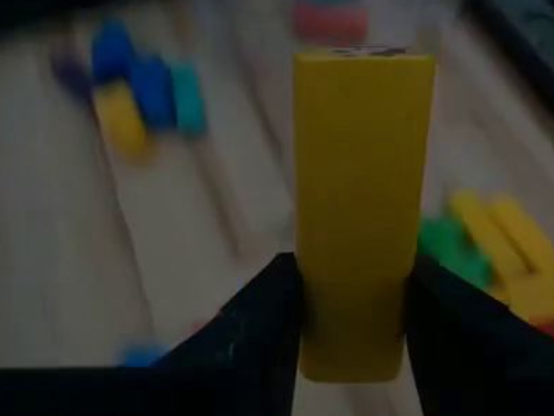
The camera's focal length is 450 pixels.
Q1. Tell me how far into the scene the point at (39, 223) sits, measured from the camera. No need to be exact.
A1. 16 inches.

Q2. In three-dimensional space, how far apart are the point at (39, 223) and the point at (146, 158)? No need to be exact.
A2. 4 inches.

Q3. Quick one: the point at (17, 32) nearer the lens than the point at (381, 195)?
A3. No.

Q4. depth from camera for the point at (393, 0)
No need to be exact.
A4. 19 inches.

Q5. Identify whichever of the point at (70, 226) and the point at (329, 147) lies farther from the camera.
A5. The point at (70, 226).

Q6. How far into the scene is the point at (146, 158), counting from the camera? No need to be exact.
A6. 16 inches.

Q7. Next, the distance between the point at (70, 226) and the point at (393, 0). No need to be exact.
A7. 15 inches.

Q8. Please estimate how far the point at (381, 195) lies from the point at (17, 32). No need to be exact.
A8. 21 inches.

